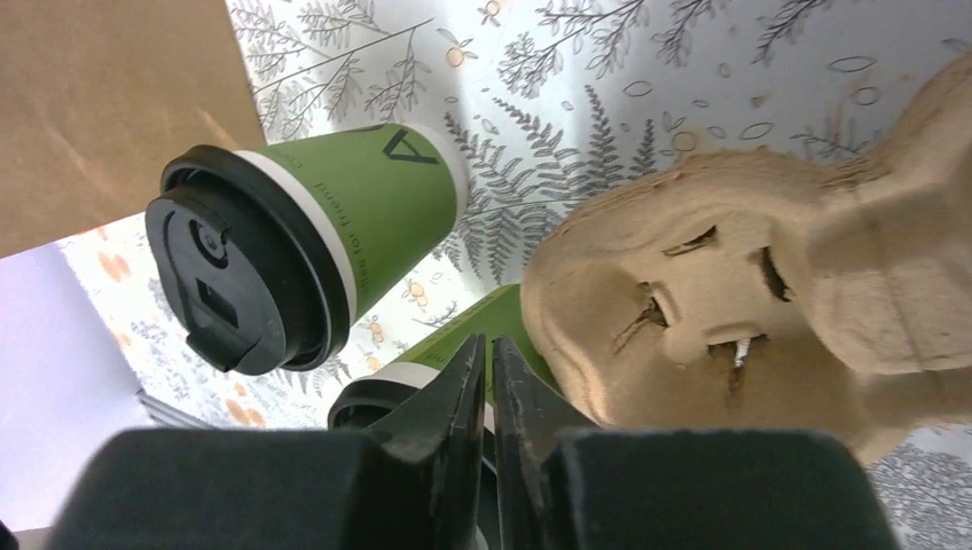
- Where should a robot be, right or left of the black lid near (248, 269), to pull it away from the side edge of the picture it's nearest? Return JSON.
- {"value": "right"}
- Between the green cup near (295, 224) and the image centre, which has the larger pixel x-coordinate, the centre or the object? Return JSON.
- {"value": "the centre"}
